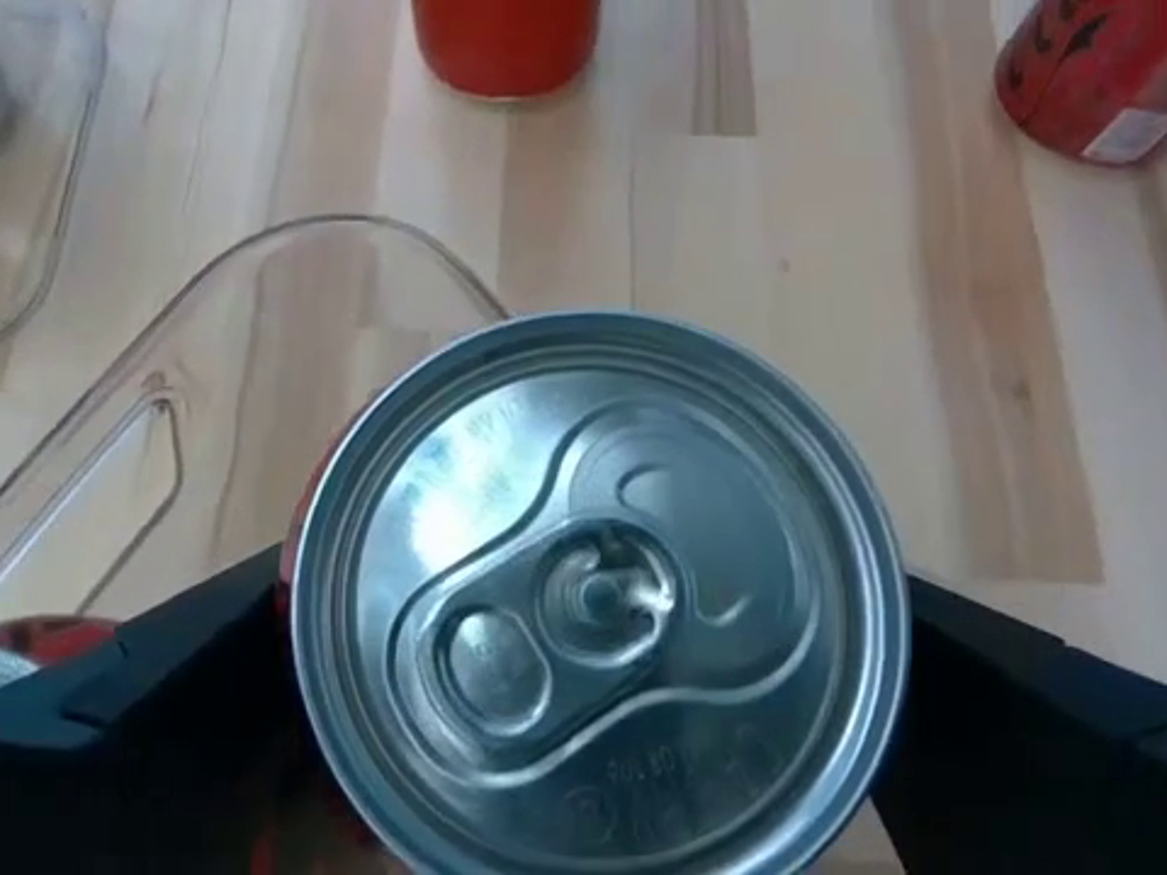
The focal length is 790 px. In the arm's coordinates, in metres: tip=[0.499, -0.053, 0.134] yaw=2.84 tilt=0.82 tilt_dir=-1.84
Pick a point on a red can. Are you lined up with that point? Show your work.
Red can: at (594, 618)
Where the gripper would land if it went straight down: (564, 581)
Offset right in the image ≈ 0.002 m
Offset up in the image ≈ -0.012 m
Image right, in the arm's axes = (cos(yaw), sin(yaw)) = (cos(2.84), sin(2.84)) = (-0.955, 0.297)
Image up, in the arm's axes = (-sin(yaw), cos(yaw)) = (-0.297, -0.955)
Move = offset right * image right + offset up * image up = 0.002 * (-0.955, 0.297) + (-0.012) * (-0.297, -0.955) = (0.002, 0.012) m
Target = tip + move = (0.499, -0.053) + (0.002, 0.012) = (0.501, -0.041) m
Distance to move = sqrt(0.002^2 + 0.012^2) = 0.012 m
Lined up (within 0.02 m)? 0.012 < 0.02, so yes
